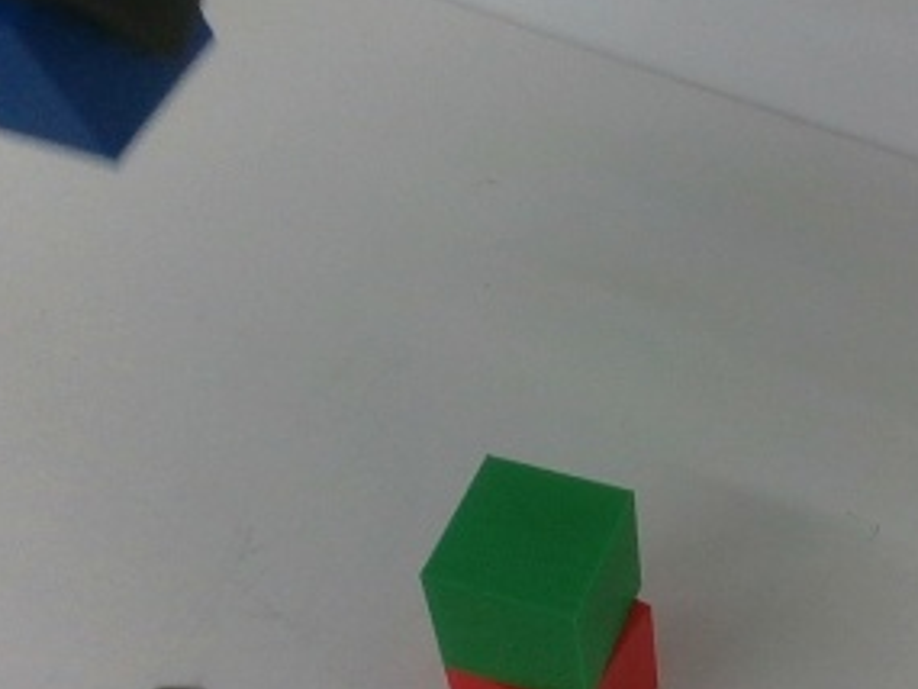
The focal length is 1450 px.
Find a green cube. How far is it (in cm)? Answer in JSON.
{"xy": [529, 577], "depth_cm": 41.5}
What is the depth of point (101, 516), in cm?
58.5
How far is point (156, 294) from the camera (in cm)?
67.5
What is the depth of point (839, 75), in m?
0.70
